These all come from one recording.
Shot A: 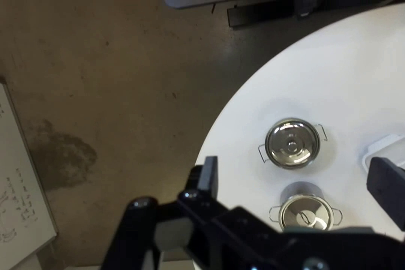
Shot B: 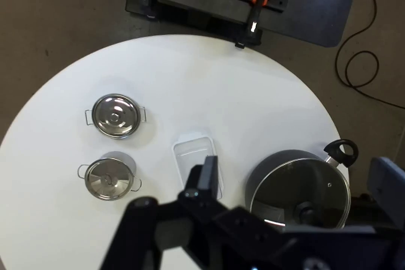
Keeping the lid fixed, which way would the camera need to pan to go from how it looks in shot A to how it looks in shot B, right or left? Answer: right
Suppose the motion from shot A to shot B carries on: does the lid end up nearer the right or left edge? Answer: left
